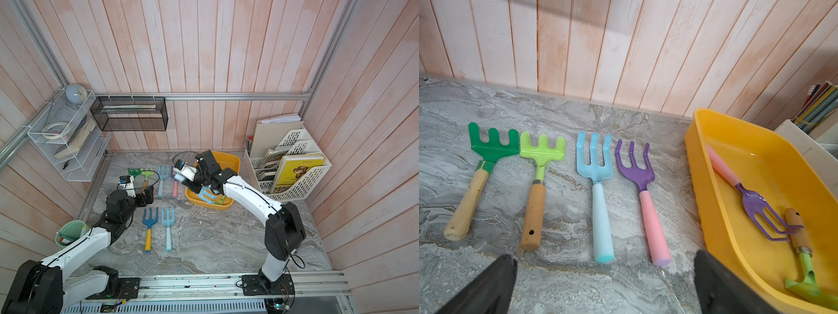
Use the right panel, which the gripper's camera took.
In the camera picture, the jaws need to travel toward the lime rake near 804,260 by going down.
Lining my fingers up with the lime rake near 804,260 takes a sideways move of 316 millimetres to the right.
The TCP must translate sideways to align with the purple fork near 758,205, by 285 millimetres to the right.
